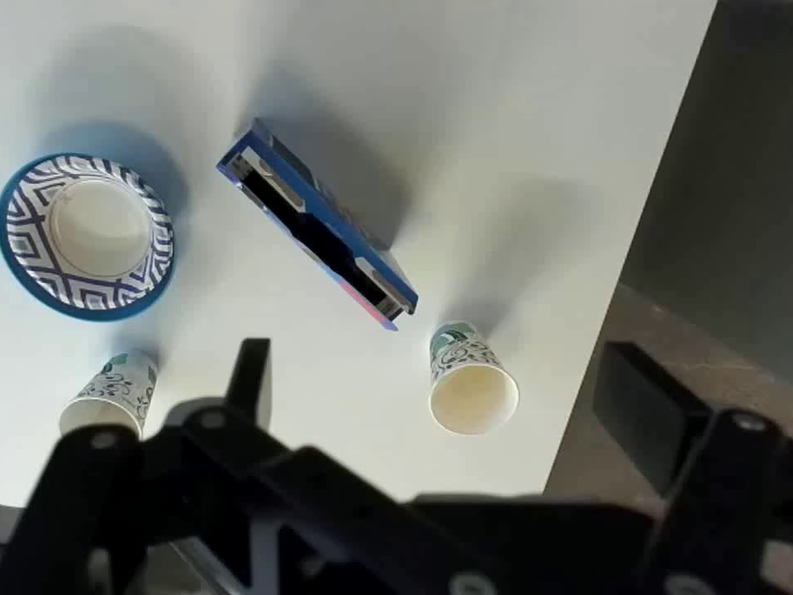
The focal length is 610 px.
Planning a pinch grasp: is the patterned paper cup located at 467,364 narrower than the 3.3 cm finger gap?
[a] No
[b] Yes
[a]
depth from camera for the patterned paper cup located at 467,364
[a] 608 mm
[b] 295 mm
[a]
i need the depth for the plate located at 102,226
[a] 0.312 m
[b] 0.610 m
[b]
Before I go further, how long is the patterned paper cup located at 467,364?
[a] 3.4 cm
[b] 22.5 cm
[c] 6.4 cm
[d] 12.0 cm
[d]
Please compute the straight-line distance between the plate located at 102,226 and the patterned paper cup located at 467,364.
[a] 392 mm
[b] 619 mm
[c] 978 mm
[a]
